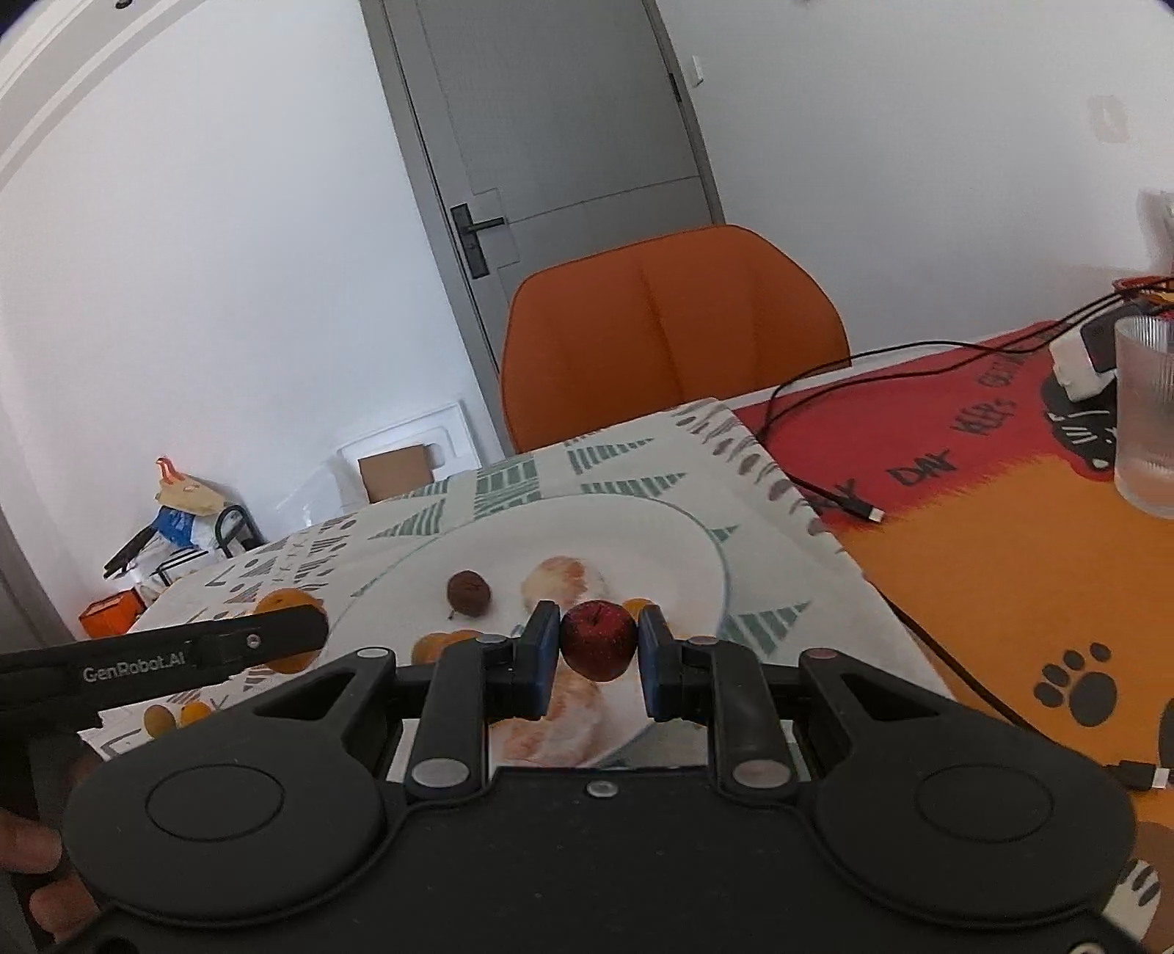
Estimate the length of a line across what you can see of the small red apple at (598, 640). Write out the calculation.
True size ≈ 2.0 cm
Opposite edges: (598, 600), (598, 682)
Apparent size = 682 - 600 = 82 px
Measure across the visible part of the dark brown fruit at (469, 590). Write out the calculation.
True size ≈ 2.6 cm
Opposite edges: (469, 570), (469, 616)
Apparent size = 616 - 570 = 46 px
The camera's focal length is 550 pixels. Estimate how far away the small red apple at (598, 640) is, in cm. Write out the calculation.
Depth = focal length · true size / apparent size = 550 · 2.0 / 82 = 13.4 cm
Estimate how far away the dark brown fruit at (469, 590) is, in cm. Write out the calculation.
Depth = focal length · true size / apparent size = 550 · 2.6 / 46 = 31.1 cm
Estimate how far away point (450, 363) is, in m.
1.638
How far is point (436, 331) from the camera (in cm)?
159.1
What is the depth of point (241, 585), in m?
0.445
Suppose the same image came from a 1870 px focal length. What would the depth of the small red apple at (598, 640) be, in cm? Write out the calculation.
Depth = focal length · true size / apparent size = 1870 · 2.0 / 82 = 45.6 cm
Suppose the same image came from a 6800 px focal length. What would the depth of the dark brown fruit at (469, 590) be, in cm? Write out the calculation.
Depth = focal length · true size / apparent size = 6800 · 2.6 / 46 = 384.3 cm
